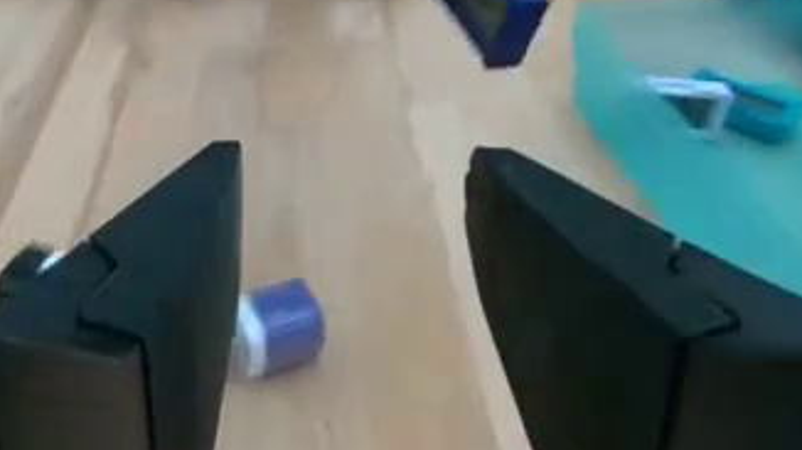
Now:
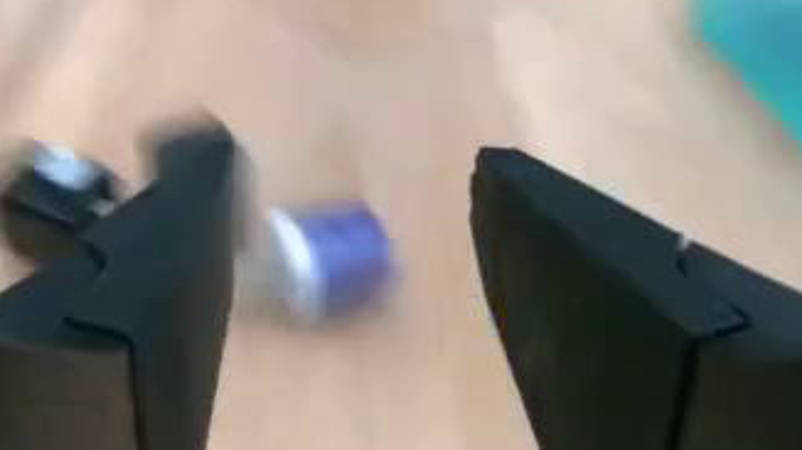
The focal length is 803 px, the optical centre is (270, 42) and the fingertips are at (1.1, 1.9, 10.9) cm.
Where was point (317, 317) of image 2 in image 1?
[262, 372]
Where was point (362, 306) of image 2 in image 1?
[300, 363]
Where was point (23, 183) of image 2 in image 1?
[9, 277]
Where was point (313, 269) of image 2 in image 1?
[258, 334]
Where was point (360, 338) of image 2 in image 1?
[299, 389]
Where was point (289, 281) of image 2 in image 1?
[241, 346]
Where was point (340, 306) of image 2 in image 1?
[281, 363]
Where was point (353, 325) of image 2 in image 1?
[292, 379]
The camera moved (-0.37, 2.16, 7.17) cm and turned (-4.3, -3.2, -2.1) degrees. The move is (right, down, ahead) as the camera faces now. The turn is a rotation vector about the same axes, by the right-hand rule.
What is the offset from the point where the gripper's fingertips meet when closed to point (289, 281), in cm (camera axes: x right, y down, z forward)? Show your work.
Same point in image 1: (241, 346)
Lens distortion: small, but the parallax is too slight for a reliable depth
Estimated depth: about 26.7 cm
Right of the camera = (x - centre x) * depth / focal length = (289 - 270) * 26.7 / 803 = 0.6 cm
Down from the camera = (y - centre y) * depth / focal length = (281 - 42) * 26.7 / 803 = 7.9 cm
From the fingertips = (right, down, depth) - fingertips = (0.6, 7.9, 26.7) - (1.1, 1.9, 10.9) = (-0.5, 6.0, 15.8) cm
Between the fingers? no
